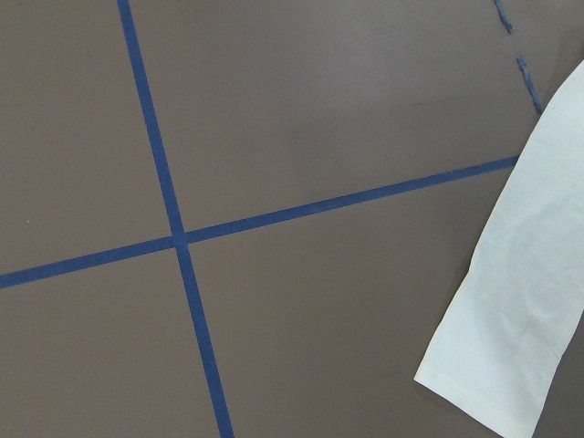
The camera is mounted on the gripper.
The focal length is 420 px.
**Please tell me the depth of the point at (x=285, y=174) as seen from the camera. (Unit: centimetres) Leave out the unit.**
38.1

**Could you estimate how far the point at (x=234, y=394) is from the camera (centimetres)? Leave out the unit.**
33.4

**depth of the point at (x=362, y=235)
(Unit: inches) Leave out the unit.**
15.2

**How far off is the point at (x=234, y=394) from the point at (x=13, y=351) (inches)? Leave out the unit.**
6.5

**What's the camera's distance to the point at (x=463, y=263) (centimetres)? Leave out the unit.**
40.3

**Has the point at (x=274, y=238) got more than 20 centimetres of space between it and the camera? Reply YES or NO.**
YES.

